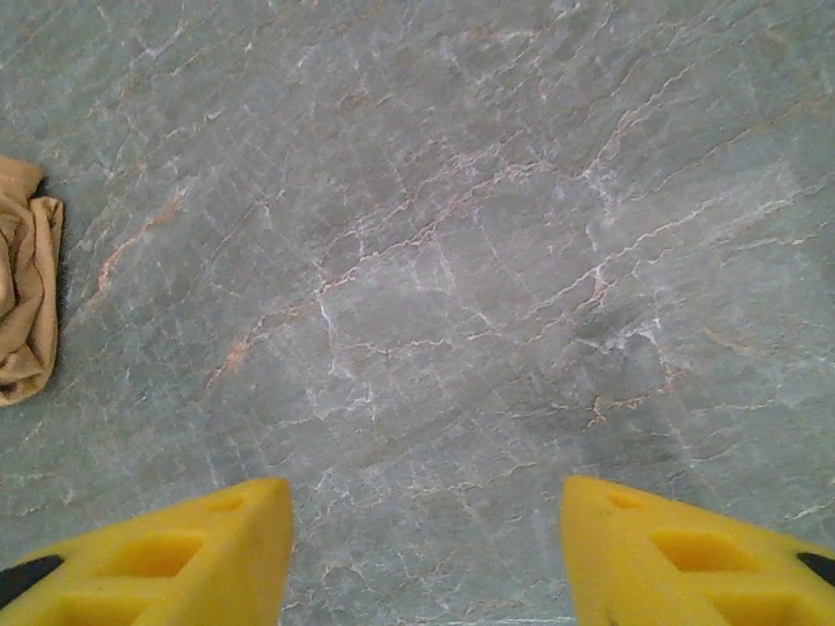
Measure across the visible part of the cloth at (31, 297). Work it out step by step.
Real size: about 14.9 cm
Edge pixels: (31, 164), (31, 394)
Size in pixels = 394 - 164 = 230 px
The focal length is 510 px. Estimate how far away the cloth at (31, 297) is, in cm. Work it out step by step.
Depth = focal length * real size / size in pixels = 510 * 14.9 / 230 = 33.0 cm
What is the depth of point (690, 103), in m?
0.21
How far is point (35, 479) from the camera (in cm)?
33.3
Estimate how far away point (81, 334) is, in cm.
32.5
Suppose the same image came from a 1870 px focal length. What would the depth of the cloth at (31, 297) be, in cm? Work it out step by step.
Depth = focal length * real size / size in pixels = 1870 * 14.9 / 230 = 121.1 cm
